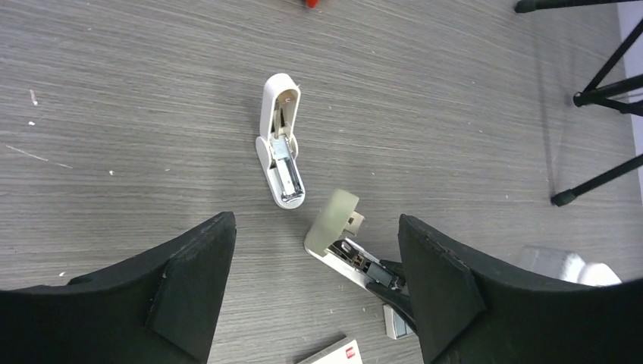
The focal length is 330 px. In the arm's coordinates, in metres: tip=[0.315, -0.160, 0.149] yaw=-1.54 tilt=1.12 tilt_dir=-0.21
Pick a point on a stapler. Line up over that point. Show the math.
Stapler: pixel (338, 223)
Spot straight below the gripper: (242, 234)
Error right in the picture: about 0.053 m
Error up in the picture: about 0.005 m
Picture right, in the arm's axes = (cos(yaw), sin(yaw)) = (cos(-1.54), sin(-1.54)) = (0.031, -1.000)
Picture up, in the arm's axes = (-sin(yaw), cos(yaw)) = (1.000, 0.031)
Move = error right * picture right + error up * picture up = 0.053 * (0.031, -1.000) + 0.005 * (1.000, 0.031) = (0.007, -0.053) m
Target = tip + move = (0.315, -0.160) + (0.007, -0.053) = (0.322, -0.213) m
Distance to move = sqrt(0.007^2 + (-0.053)^2) = 0.053 m
Lined up to begin with (within 0.02 m)? 0.053 >= 0.02, so no
